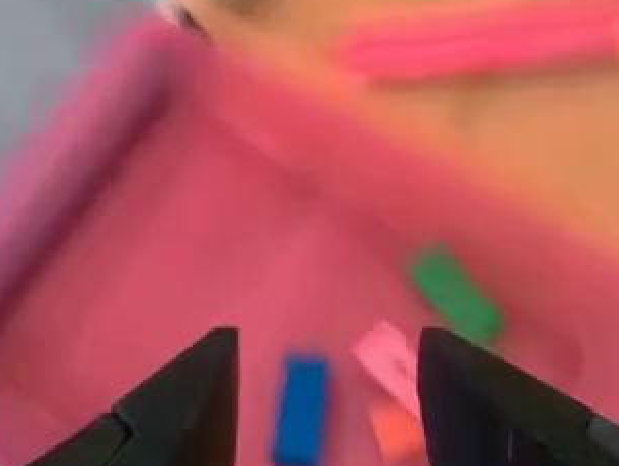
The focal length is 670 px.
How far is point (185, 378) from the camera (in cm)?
8.4
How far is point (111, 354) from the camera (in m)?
0.32
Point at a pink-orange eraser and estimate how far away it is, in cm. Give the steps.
Location: (400, 434)
Edge pixels: (388, 402), (406, 457)
Size in pixels = √((406 − 388)² + (457 − 402)²) = 58 px
Physical size ≈ 2.3 cm
Depth = focal length × physical size ÷ size in pixels = 670 × 2.3 ÷ 58 = 26.6 cm
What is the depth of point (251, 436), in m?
0.29
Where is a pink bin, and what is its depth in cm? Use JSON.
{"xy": [203, 206], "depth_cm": 33.2}
